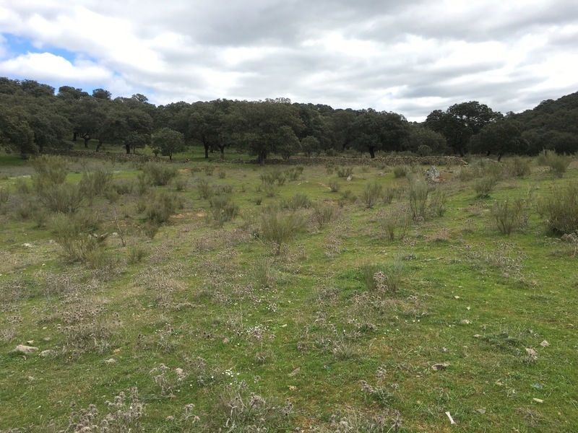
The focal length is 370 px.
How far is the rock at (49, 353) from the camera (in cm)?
418.0
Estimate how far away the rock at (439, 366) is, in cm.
341.0
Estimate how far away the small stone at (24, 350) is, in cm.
434.0
